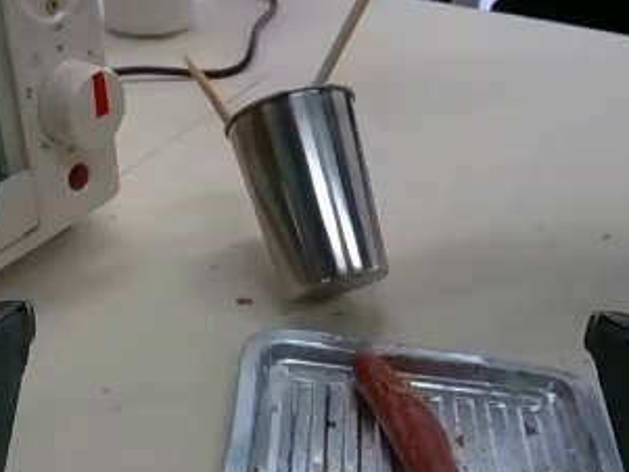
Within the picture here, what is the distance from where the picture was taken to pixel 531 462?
0.300 metres

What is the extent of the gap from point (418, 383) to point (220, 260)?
123mm

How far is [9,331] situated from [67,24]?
27.5 centimetres

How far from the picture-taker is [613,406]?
10.0 cm

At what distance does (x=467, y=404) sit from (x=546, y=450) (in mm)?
34

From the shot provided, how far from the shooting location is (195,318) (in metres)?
0.362

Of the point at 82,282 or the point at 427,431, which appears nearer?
the point at 427,431

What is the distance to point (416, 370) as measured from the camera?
1.101 feet

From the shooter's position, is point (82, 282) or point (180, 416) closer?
point (180, 416)

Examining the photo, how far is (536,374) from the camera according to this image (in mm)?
335

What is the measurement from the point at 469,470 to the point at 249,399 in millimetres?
84

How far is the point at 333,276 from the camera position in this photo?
1.131 feet

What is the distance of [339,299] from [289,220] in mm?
56

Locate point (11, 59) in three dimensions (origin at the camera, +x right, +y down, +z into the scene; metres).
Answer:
(-0.120, -0.070, 0.320)

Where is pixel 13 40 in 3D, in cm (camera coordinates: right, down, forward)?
(-11.8, -7.6, 31.5)

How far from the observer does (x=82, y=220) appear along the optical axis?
1.386ft

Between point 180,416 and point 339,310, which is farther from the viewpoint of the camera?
point 339,310

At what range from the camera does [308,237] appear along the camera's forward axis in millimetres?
345

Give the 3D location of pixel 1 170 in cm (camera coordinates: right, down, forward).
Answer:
(-13.1, -2.7, 33.4)

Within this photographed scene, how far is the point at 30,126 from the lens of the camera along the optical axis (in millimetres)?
339

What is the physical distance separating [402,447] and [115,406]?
11.0cm
